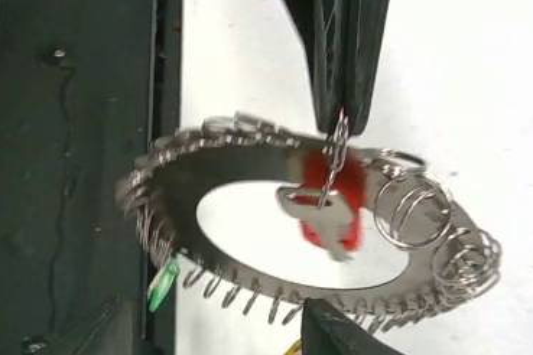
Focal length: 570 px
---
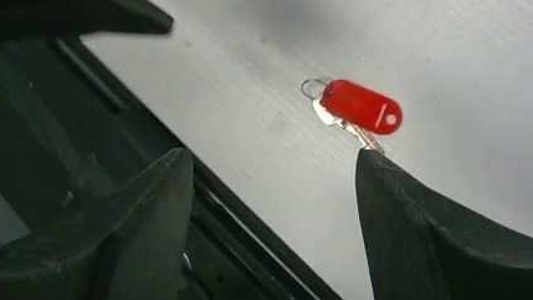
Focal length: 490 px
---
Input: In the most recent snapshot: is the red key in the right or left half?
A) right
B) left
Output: A) right
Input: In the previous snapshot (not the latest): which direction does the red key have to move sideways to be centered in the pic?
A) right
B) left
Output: B) left
